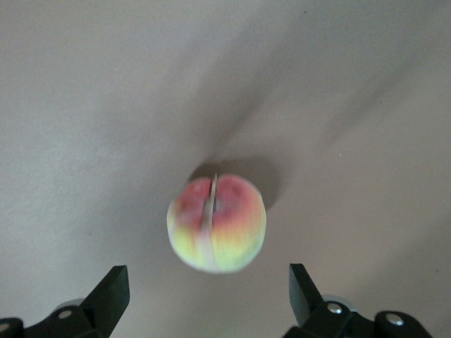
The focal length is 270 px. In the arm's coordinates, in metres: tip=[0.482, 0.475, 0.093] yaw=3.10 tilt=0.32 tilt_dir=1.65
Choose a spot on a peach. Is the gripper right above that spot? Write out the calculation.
Peach: pixel (216, 218)
Spot straight below the gripper: (209, 247)
Gap right in the picture ≈ 0.006 m
Gap up in the picture ≈ 0.016 m
Picture right, in the arm's axes = (cos(yaw), sin(yaw)) = (cos(3.10), sin(3.10)) = (-0.999, 0.042)
Picture up, in the arm's axes = (-sin(yaw), cos(yaw)) = (-0.042, -0.999)
Move = gap right · picture right + gap up · picture up = 0.006 · (-0.999, 0.042) + 0.016 · (-0.042, -0.999) = (-0.007, -0.016) m
New position = tip + move = (0.482, 0.475) + (-0.007, -0.016) = (0.475, 0.459) m
Length of the move = √((-0.007)² + (-0.016)²) = 0.017 m
Lined up (within 0.02 m)? 0.017 < 0.02, so yes
